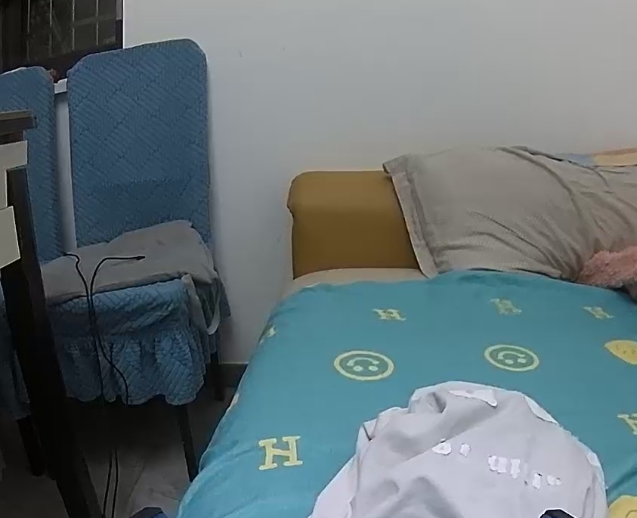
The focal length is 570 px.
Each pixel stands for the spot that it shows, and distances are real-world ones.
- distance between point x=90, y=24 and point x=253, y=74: 0.49 m
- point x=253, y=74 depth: 1.29 m
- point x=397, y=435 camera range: 0.40 m
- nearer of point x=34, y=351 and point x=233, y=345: point x=34, y=351
